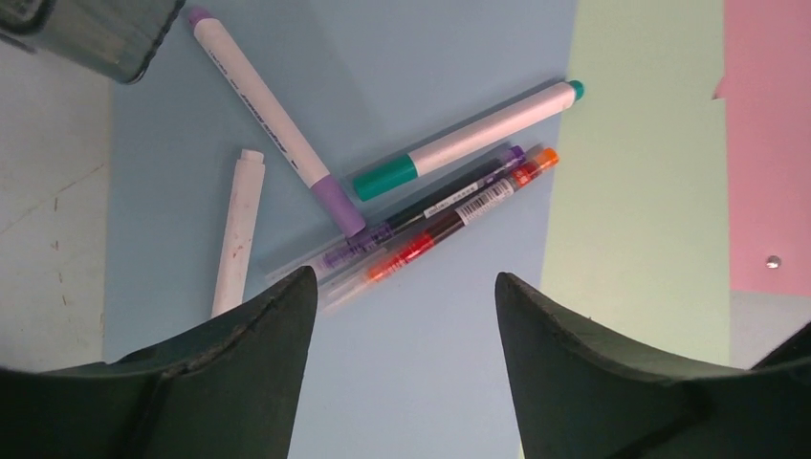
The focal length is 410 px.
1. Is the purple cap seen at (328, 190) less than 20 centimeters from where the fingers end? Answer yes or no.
Yes
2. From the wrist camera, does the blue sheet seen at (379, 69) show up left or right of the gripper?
Left
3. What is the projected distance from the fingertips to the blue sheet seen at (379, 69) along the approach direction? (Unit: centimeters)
10.6 centimeters
